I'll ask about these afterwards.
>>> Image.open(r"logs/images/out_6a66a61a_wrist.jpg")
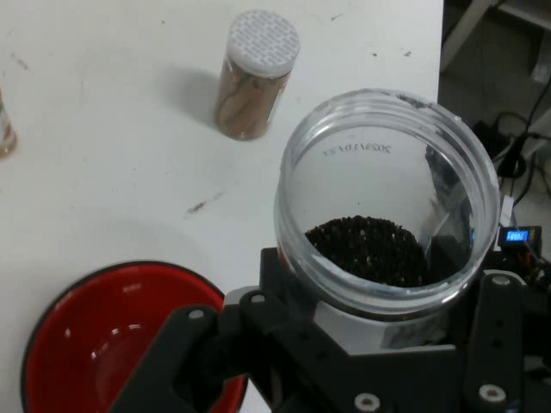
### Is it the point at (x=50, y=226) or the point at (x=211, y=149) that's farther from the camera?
the point at (x=211, y=149)

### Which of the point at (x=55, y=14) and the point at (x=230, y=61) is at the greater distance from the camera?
the point at (x=55, y=14)

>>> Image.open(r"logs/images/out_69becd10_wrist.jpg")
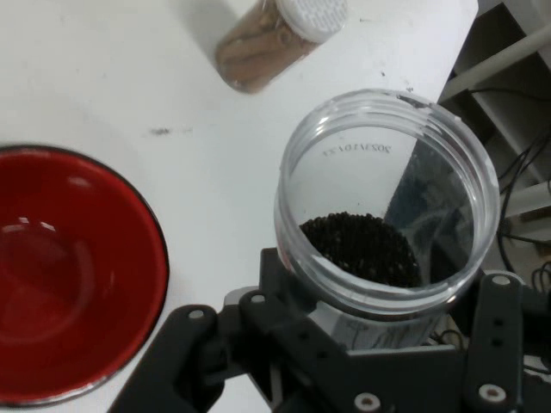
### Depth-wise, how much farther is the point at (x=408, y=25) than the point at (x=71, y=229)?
12.8 inches

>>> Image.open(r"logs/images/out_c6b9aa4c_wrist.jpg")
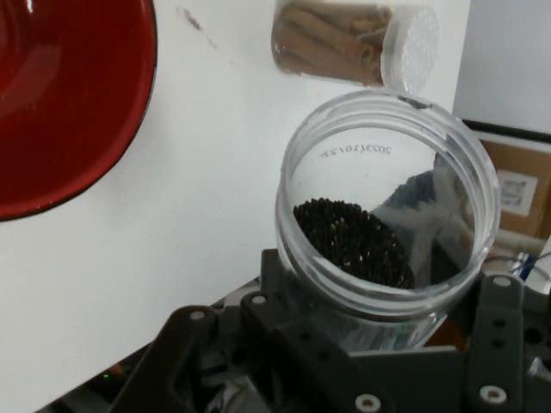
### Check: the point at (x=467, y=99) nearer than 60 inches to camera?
yes

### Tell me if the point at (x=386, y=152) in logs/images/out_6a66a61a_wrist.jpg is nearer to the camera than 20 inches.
yes

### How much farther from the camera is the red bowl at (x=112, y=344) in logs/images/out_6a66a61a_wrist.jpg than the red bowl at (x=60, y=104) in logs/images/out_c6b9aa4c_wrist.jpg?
5.5 inches

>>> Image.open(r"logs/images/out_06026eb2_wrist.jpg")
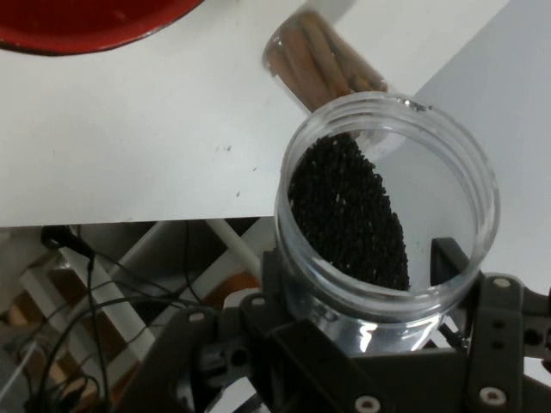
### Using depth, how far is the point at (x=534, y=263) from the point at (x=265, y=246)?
24.8 inches

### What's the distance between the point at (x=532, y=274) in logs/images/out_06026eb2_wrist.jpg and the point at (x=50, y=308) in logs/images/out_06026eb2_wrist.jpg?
52.7 inches

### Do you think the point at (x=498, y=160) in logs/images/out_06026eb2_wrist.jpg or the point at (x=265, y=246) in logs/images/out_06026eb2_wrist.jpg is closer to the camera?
the point at (x=498, y=160) in logs/images/out_06026eb2_wrist.jpg

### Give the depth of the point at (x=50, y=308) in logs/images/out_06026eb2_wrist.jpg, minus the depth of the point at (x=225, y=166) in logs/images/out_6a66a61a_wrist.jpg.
42.2 inches

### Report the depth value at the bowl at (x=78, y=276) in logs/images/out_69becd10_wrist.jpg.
14.4 inches

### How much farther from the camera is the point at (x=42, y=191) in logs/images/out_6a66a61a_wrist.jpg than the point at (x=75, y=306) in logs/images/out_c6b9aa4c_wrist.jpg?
4.8 inches

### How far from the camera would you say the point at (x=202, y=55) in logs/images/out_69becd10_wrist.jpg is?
19.1 inches

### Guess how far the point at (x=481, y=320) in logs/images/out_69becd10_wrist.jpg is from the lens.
4.8 inches

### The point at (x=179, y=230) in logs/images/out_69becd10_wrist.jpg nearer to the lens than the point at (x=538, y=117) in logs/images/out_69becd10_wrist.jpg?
yes

